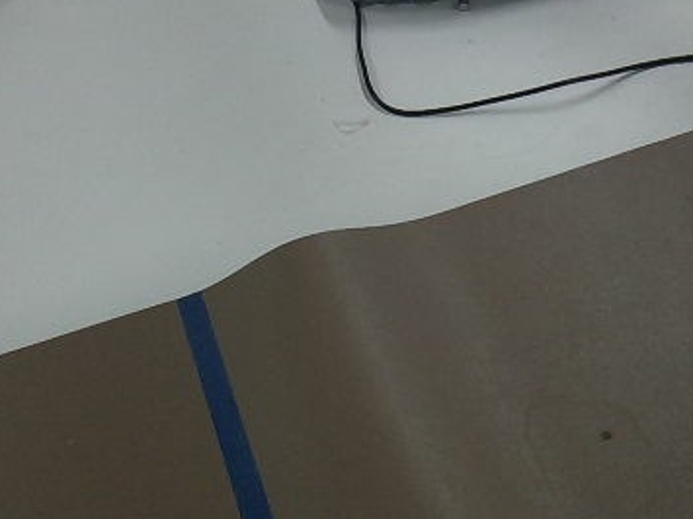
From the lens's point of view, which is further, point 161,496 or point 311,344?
point 311,344

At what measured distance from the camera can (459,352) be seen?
330 millimetres

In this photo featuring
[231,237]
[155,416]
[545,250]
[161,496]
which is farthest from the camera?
[231,237]

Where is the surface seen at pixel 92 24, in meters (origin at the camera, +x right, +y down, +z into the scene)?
(-0.174, -0.161, 0.652)

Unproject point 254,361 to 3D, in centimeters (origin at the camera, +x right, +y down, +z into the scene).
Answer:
(-3.4, 3.8, 33.7)

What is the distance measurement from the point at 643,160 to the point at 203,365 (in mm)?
200

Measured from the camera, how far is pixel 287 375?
1.087ft

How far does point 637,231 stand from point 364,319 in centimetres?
11.5

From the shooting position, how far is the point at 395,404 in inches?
12.55

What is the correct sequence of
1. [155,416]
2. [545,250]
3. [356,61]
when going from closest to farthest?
[155,416], [545,250], [356,61]

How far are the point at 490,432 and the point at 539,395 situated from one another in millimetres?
23

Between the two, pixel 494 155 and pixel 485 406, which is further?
pixel 494 155

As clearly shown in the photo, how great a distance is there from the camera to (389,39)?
0.612 m

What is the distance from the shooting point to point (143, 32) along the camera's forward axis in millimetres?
642

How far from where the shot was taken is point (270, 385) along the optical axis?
33.0 cm

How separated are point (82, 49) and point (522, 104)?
0.976 ft

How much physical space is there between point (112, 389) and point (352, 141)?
0.267 meters

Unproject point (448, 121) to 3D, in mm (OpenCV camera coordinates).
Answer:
(62, -83, 559)

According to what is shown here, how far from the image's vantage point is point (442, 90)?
0.577 m

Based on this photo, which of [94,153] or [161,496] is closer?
[161,496]

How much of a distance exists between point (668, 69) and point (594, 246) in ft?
0.869

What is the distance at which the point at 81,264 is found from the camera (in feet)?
1.693

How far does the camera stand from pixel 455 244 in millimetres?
362
